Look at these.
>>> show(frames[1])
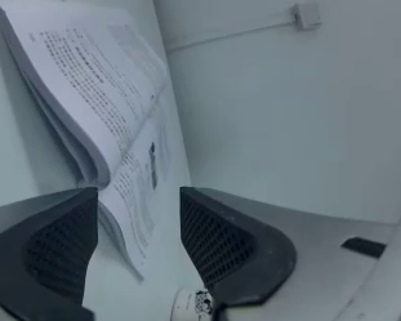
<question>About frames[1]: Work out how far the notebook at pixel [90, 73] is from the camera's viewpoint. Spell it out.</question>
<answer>fourteen centimetres</answer>
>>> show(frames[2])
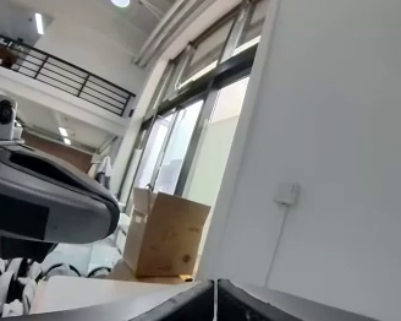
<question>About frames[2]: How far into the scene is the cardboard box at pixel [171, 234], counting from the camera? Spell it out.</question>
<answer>eighty-seven centimetres</answer>
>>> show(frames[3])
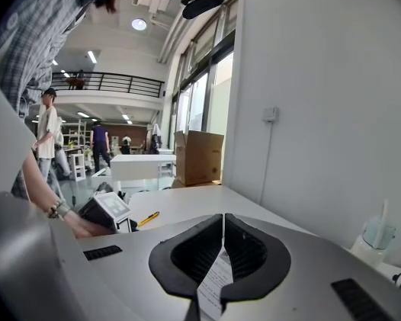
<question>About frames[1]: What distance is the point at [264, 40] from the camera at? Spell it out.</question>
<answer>fifty-seven centimetres</answer>
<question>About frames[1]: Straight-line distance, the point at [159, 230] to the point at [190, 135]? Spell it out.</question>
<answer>forty-four centimetres</answer>
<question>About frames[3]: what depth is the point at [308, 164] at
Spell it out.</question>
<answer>thirty-seven centimetres</answer>
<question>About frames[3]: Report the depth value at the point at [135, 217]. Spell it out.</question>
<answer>forty centimetres</answer>
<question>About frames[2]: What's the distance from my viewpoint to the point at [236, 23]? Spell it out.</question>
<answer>two hundred thirty-six centimetres</answer>
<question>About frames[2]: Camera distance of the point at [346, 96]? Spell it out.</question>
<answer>fifty-eight centimetres</answer>
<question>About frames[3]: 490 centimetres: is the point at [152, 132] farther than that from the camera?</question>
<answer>no</answer>
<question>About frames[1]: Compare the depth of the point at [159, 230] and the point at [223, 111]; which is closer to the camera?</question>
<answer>the point at [159, 230]</answer>
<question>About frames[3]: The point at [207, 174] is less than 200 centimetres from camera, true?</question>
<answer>yes</answer>
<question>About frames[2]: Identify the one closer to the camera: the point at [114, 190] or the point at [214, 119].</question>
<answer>the point at [214, 119]</answer>
